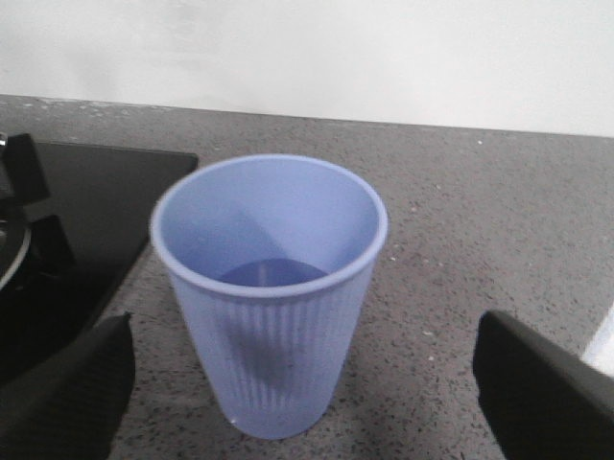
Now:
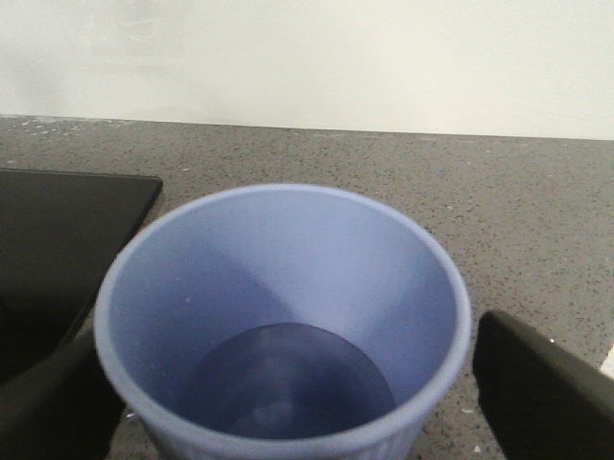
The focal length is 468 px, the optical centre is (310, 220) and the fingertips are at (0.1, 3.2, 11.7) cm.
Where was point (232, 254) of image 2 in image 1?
[244, 205]
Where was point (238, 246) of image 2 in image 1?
[249, 200]
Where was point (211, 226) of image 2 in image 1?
[230, 183]
